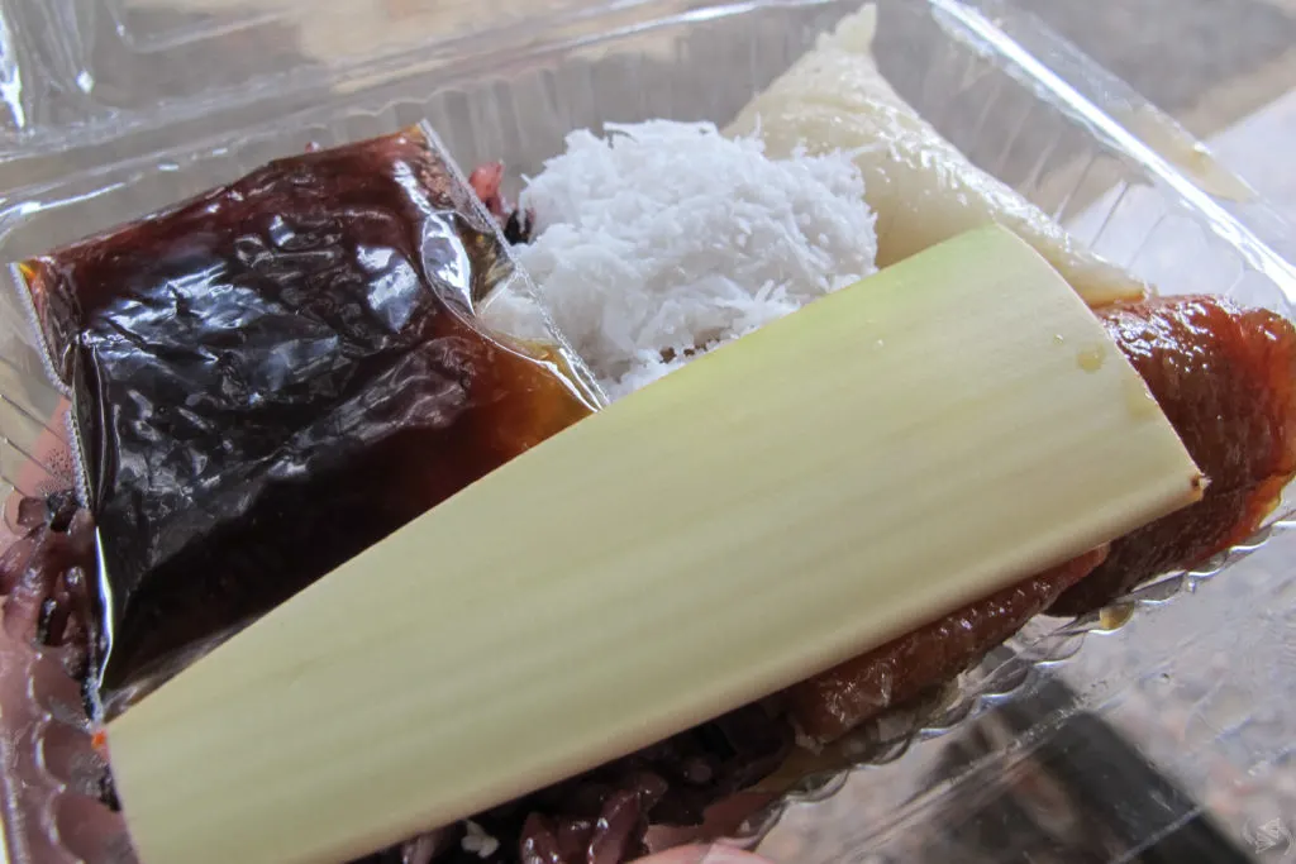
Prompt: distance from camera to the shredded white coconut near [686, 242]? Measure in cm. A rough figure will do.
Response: 16

